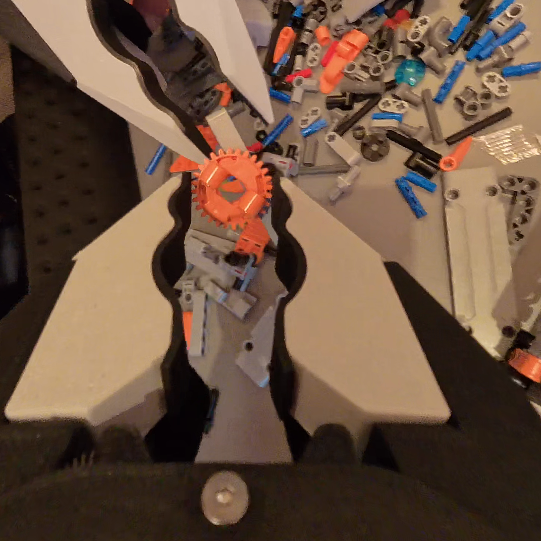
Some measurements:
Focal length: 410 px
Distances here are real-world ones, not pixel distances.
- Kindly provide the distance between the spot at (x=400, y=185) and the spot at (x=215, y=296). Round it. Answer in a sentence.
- Taking depth into account, the spot at (x=400, y=185) and the spot at (x=215, y=296) are 12cm apart.
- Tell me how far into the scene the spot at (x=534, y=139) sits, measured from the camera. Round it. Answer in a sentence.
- In this image, the depth of the spot at (x=534, y=139) is roughly 20cm.
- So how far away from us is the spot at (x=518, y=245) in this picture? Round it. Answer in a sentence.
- The camera sees the spot at (x=518, y=245) at a depth of 20cm.
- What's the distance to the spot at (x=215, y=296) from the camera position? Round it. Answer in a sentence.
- As far as I can tell, the spot at (x=215, y=296) is 24cm from the camera.
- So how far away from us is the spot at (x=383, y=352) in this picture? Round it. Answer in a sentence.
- The distance between the lens and the spot at (x=383, y=352) is 8cm.
